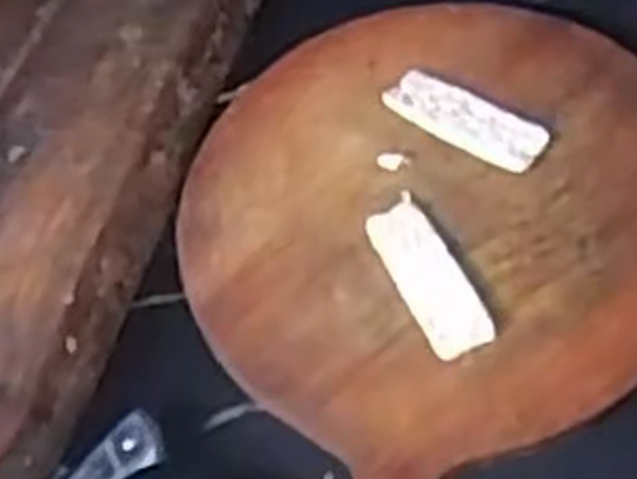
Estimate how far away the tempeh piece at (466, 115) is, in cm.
65.2
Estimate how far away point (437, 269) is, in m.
0.59
